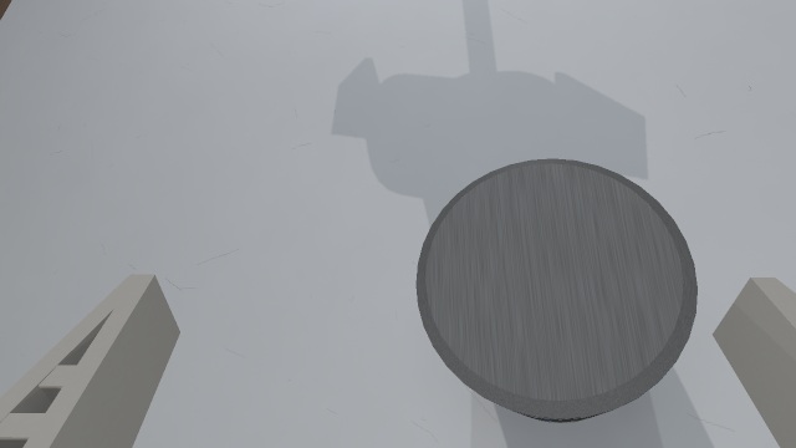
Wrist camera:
[request] What depth would a depth sensor at the camera report for the spot at [15, 223], in inches? Digits only.
[reply] 15
[request] Determine the left-right offset of the spot at [687, 411] from the fingertips. In inches, please. Digits only. Use signs: + is right.
[reply] 4
[request] i need the depth for the can
In inches, please. Digits only.
[reply] 5
